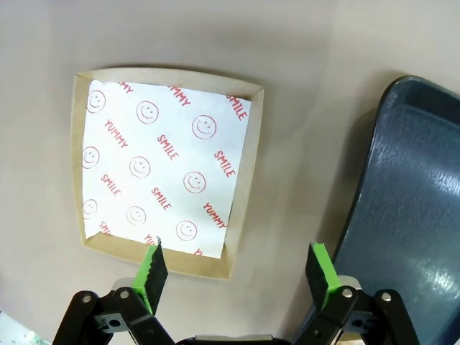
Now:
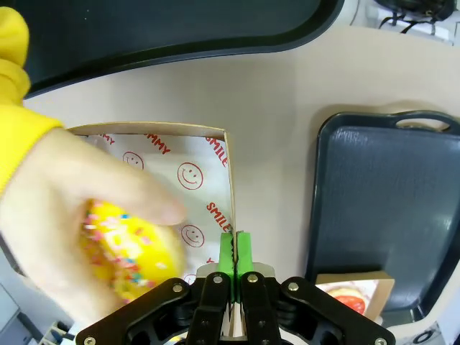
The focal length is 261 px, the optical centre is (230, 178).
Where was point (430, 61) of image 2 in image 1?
out of view
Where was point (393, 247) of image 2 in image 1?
[420, 294]
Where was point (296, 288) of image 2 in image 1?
on the gripper
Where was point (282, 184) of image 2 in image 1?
[297, 182]
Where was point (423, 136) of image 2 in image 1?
out of view
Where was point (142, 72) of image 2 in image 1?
out of view
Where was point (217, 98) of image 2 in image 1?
[217, 17]
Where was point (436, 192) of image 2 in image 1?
out of view
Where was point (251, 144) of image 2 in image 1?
[259, 103]
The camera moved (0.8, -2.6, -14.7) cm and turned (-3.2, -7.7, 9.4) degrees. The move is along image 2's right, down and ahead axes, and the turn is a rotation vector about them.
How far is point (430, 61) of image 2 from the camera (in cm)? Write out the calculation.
Match in image 1: out of view, so can't triangulate
Depth by eye ≈ 23.4 cm
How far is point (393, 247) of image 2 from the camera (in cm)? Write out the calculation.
Match in image 1: (420, 294)
Lens distortion: too large to triangulate
Depth by eye ≈ 33.9 cm
